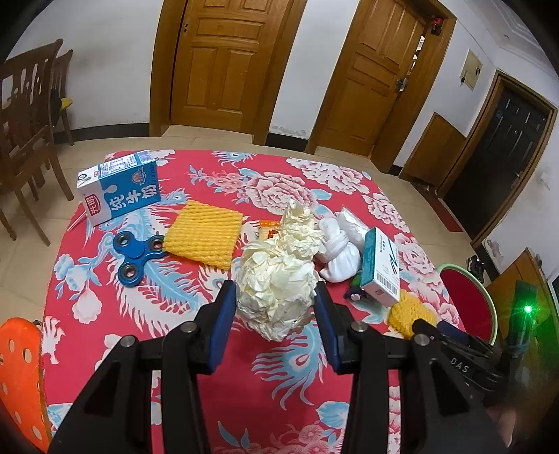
Depth estimate for the spot at pixel (242, 187), please.
[A] 32.3 cm
[B] 21.8 cm
[C] 47.9 cm
[D] 14.7 cm
Answer:
A
So how far away from us is the spot at pixel (438, 165) in this picture?
[A] 51.0 cm
[B] 194.7 cm
[C] 124.6 cm
[D] 79.7 cm
Answer:
B
How far does the camera sit from the spot at pixel (218, 406)?
[A] 19.2 cm
[B] 12.6 cm
Answer:
B
How far does the spot at pixel (438, 123) lie from the point of view of this shot?
[A] 378.0 cm
[B] 241.5 cm
[C] 154.2 cm
[D] 591.9 cm
Answer:
C
Between the spot at pixel (320, 263) and the spot at pixel (200, 189), which is nearer the lens?
[A] the spot at pixel (200, 189)
[B] the spot at pixel (320, 263)
Answer:
B
Distance of the spot at pixel (107, 326) from the lens?
[A] 13.9 cm
[B] 7.5 cm
Answer:
A
Find the distance between the spot at pixel (200, 189) and the spot at pixel (320, 263).
[A] 4.3 cm
[B] 11.9 cm
[C] 7.1 cm
[D] 19.8 cm
Answer:
D
